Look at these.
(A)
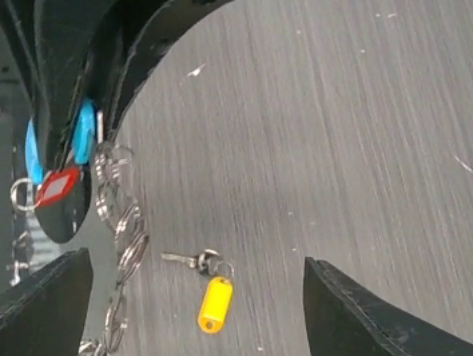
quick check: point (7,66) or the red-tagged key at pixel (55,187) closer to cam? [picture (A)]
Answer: the red-tagged key at pixel (55,187)
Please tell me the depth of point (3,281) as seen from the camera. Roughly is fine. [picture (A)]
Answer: 40 centimeters
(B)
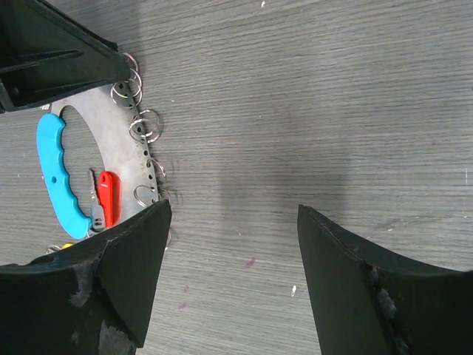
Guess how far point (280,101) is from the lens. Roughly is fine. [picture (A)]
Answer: 53 centimeters
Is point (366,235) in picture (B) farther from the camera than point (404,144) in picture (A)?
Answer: no
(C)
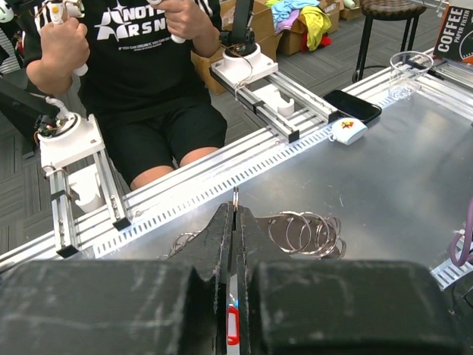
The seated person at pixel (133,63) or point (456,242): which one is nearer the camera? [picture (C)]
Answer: point (456,242)
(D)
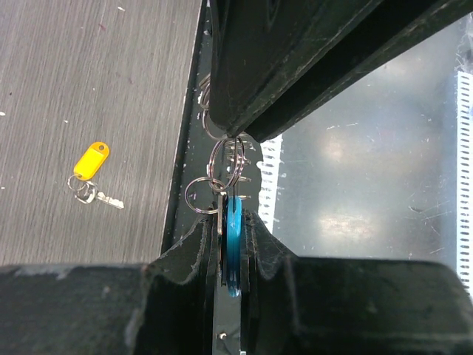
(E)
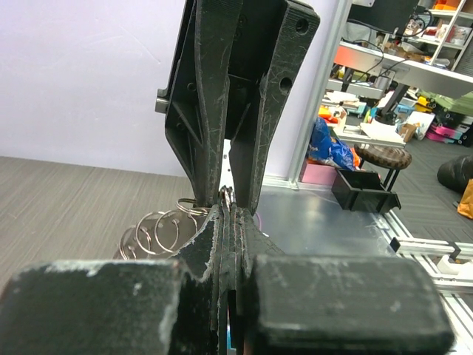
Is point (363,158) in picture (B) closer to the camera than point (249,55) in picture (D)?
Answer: no
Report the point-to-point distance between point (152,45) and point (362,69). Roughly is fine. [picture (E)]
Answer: 61 centimeters
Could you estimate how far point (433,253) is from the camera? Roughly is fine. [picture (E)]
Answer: 71 centimeters
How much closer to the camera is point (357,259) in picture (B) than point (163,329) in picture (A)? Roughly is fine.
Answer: 35 centimeters
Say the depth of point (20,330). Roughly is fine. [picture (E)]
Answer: 3 centimeters
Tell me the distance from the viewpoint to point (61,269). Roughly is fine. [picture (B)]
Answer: 6 centimeters
